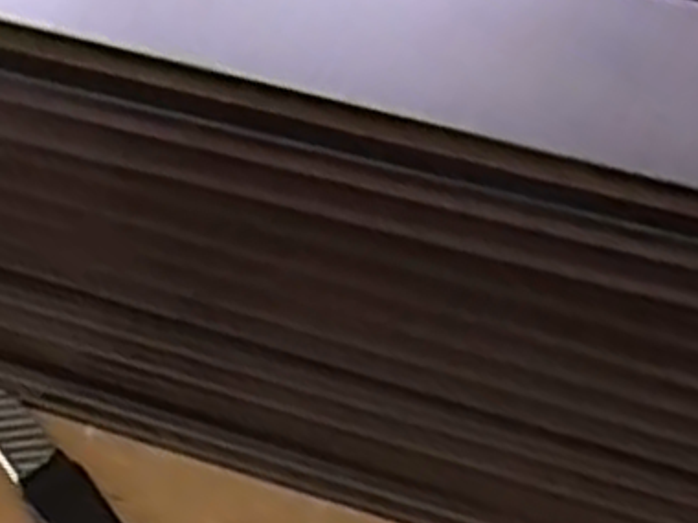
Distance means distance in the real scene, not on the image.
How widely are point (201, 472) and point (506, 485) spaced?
10.2cm

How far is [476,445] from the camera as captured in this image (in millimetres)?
410

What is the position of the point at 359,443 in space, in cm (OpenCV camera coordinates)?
(0.3, 6.0, 42.2)

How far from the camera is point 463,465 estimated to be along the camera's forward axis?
0.42 meters

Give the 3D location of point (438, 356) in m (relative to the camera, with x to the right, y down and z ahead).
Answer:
(0.026, 0.029, 0.383)

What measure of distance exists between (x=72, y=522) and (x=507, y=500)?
14.1cm

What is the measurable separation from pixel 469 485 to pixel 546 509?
0.083 ft

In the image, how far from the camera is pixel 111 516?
16.14 inches

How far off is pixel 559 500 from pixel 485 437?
0.03 m

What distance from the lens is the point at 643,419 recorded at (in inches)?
14.54

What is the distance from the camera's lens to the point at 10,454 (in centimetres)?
42.3

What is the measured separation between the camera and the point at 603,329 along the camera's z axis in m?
0.35

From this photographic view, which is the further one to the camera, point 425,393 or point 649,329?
point 425,393

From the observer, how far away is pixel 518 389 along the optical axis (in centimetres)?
38.2

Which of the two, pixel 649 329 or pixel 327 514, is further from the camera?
pixel 327 514

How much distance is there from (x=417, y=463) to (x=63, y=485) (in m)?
0.12

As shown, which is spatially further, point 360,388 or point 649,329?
point 360,388

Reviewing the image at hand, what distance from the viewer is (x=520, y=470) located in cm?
40.9

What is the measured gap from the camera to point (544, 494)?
1.347 feet

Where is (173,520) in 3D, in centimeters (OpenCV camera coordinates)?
(-5.8, 8.5, 41.6)
